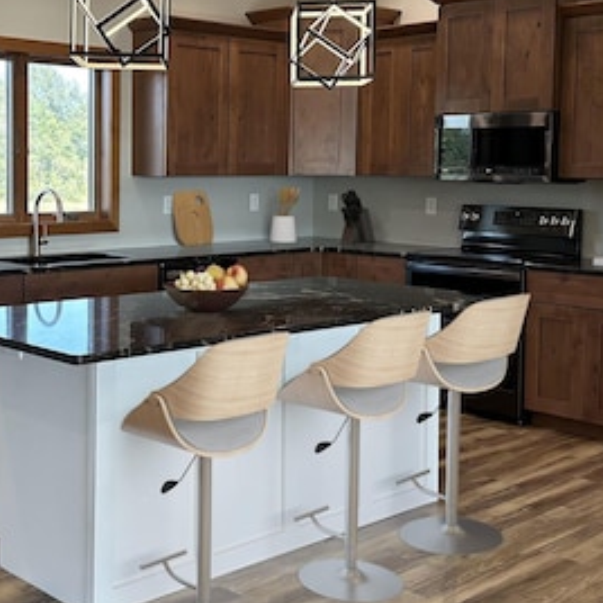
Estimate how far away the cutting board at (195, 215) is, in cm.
670.7
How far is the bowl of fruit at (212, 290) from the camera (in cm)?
365.6
